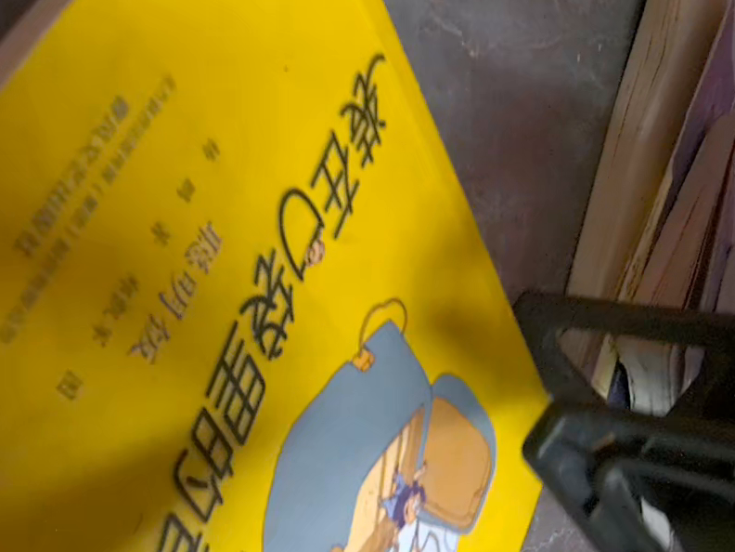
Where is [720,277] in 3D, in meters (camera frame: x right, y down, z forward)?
(0.172, 0.003, 0.385)

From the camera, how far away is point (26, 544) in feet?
0.247

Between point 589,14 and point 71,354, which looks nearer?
point 71,354

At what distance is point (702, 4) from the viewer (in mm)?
293

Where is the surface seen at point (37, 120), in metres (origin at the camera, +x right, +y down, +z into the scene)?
(-0.043, -0.019, 0.076)

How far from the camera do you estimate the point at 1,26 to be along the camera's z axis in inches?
3.37

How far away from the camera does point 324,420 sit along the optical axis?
0.133 meters

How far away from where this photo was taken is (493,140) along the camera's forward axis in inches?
8.35

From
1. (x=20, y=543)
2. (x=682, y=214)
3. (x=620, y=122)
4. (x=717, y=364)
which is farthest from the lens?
(x=682, y=214)

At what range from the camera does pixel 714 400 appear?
8.95 inches

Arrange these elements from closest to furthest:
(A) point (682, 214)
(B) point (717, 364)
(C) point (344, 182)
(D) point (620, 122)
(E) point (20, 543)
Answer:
1. (E) point (20, 543)
2. (C) point (344, 182)
3. (B) point (717, 364)
4. (D) point (620, 122)
5. (A) point (682, 214)

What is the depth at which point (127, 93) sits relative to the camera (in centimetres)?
8.7

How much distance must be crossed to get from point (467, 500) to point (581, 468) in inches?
2.48

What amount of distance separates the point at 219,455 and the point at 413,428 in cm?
6.8

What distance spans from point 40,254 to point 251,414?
2.02 inches

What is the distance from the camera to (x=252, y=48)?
10.9 cm

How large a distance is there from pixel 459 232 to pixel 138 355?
105mm

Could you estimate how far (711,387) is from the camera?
0.746ft

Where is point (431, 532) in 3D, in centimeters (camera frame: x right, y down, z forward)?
(1.6, 6.6, 17.8)

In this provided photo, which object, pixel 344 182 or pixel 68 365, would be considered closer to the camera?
pixel 68 365

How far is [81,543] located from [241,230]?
0.055 meters

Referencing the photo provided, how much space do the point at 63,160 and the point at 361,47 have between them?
0.241 ft

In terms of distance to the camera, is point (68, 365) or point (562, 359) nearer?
point (68, 365)
